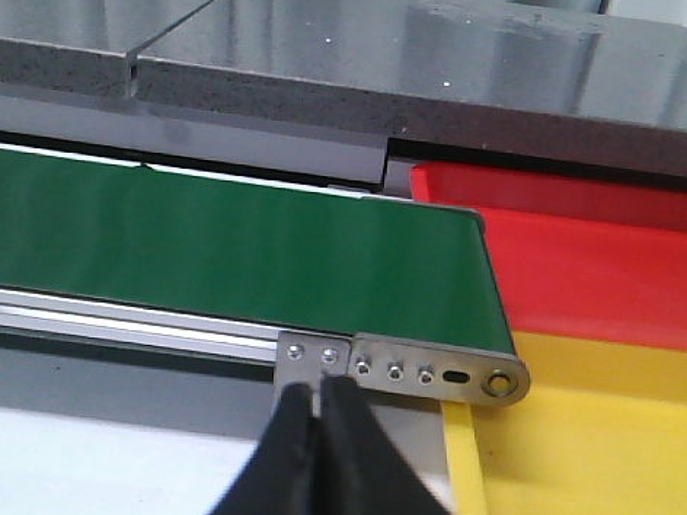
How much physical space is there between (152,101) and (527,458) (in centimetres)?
42.1

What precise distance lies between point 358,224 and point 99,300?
0.161m

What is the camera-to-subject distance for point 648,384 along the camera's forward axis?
0.423 m

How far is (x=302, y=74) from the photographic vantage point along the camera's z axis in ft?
1.983

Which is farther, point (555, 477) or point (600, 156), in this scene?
point (600, 156)

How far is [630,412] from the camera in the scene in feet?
1.352

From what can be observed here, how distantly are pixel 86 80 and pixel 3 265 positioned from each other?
0.307m

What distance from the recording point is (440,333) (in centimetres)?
33.5

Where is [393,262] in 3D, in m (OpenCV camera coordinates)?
(0.027, 0.003, 0.389)

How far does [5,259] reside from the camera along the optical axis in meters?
0.340

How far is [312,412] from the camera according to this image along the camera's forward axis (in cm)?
10.0

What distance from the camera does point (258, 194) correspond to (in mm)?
443

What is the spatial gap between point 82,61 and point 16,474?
0.379 metres

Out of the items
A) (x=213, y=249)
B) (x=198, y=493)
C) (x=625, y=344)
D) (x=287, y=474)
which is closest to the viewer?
(x=287, y=474)

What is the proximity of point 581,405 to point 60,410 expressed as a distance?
0.918 ft

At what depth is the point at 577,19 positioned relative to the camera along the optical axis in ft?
3.610

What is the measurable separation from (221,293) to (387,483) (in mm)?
266

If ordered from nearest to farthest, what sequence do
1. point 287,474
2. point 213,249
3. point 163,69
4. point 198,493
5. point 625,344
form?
1. point 287,474
2. point 198,493
3. point 213,249
4. point 625,344
5. point 163,69

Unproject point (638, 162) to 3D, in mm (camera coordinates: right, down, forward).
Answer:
(246, -80, 612)

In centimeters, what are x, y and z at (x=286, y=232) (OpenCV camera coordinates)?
(-3.3, -1.4, 40.4)

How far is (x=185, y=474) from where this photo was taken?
0.332 meters

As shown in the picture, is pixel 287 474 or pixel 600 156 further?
pixel 600 156

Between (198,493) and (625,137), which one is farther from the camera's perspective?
(625,137)
